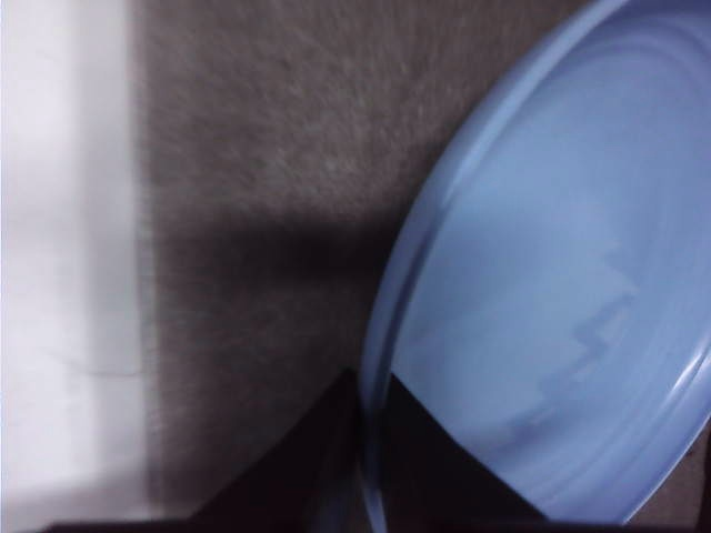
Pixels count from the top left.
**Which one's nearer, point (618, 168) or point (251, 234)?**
point (251, 234)

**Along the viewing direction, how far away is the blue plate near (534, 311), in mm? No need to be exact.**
174

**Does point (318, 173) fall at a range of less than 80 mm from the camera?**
no

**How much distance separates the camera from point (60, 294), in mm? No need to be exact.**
120

